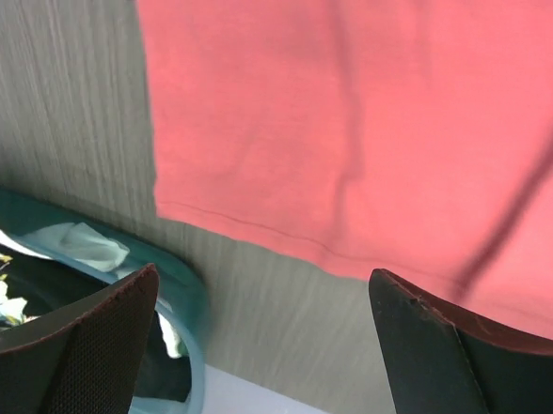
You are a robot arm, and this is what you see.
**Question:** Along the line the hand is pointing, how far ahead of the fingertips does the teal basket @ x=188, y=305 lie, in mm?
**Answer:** around 76 millimeters

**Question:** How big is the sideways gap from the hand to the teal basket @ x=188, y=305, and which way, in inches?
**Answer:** left by 2.9 inches

